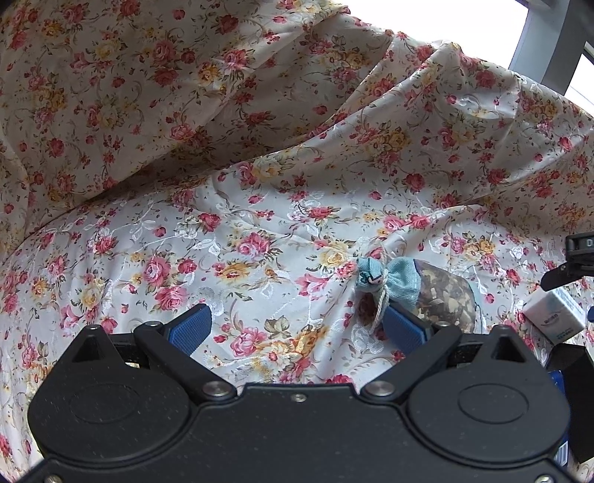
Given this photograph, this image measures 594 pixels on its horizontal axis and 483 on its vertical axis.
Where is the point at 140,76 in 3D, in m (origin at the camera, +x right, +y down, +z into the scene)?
(-0.174, -0.181, 0.225)

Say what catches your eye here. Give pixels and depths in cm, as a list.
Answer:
- drawstring pouch [419,288]: 18.6 cm

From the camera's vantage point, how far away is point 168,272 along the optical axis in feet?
0.712

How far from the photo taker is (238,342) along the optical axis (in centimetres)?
18.8

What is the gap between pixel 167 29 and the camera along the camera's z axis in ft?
0.655

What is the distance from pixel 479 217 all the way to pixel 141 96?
43.1 centimetres

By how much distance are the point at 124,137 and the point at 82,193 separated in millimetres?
92

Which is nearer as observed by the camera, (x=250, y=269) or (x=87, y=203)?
(x=250, y=269)

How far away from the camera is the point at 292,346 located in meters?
0.190

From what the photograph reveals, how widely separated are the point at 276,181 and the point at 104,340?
0.238 m

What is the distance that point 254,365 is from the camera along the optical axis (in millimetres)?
179

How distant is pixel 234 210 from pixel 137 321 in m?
0.140

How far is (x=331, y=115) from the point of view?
11.36 inches

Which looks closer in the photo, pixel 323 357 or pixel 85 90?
pixel 323 357

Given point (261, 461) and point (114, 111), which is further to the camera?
point (114, 111)

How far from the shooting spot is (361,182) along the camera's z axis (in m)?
0.303

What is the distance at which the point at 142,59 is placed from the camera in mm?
214

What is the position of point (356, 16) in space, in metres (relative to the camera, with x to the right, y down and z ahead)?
(0.065, -0.261, 0.237)
